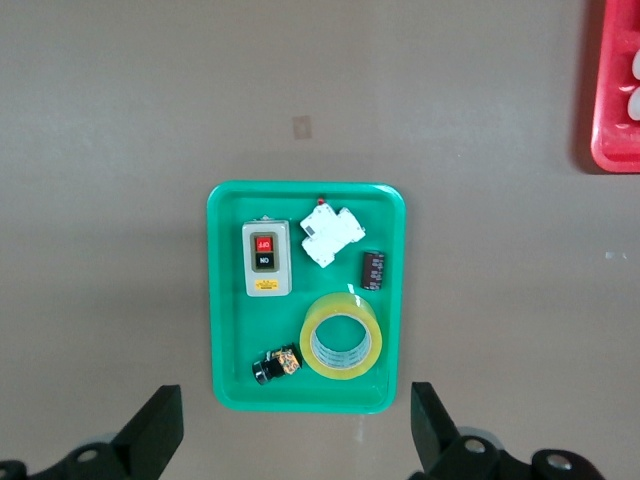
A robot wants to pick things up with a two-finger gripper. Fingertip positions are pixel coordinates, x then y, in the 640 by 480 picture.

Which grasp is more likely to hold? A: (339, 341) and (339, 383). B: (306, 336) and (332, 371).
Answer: A

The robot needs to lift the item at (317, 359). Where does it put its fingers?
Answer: [[294, 335], [323, 333]]

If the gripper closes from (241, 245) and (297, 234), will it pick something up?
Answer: Yes

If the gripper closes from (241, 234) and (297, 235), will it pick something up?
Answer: Yes

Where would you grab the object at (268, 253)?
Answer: [[241, 255], [299, 254]]

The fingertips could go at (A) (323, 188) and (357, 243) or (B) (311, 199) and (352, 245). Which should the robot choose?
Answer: B

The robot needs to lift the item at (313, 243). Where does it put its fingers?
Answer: [[304, 207], [348, 248]]

